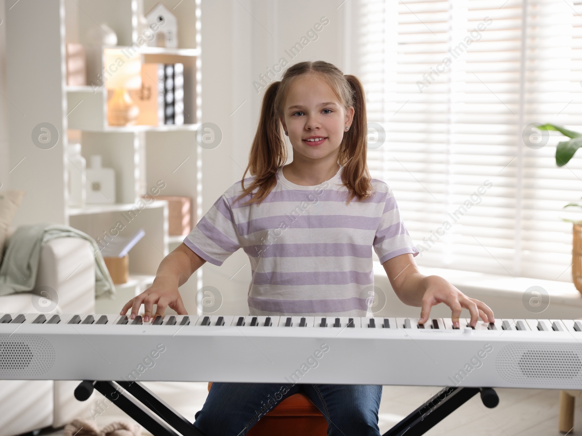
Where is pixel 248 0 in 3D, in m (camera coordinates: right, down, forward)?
(-0.25, -1.28, 3.79)

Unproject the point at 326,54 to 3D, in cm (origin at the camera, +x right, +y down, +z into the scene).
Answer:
(20, -91, 359)

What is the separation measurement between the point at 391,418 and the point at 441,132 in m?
1.53

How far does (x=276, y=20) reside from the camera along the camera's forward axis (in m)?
3.72

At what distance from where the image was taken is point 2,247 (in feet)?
7.97

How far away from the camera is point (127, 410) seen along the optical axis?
1.14m

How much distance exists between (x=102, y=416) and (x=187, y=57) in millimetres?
1991

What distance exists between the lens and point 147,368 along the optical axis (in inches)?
41.8

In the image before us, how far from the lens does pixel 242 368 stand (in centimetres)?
105

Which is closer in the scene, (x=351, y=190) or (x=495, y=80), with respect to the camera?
(x=351, y=190)

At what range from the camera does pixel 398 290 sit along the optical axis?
1.43 meters

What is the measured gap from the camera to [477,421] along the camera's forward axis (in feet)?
8.22

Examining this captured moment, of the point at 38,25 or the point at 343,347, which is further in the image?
the point at 38,25

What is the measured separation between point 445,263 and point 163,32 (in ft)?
6.38

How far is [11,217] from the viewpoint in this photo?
8.18 feet

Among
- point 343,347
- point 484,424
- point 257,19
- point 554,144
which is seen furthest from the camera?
point 257,19

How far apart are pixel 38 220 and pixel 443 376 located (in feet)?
7.83

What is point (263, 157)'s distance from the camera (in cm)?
165

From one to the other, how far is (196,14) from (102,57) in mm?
636

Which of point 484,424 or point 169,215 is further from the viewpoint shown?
point 169,215

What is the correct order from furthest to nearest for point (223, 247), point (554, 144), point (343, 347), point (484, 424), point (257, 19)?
point (257, 19) > point (554, 144) > point (484, 424) > point (223, 247) > point (343, 347)

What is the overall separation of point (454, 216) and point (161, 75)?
5.59ft

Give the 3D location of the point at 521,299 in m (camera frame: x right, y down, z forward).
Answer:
(1.07, 0.38, 2.97)
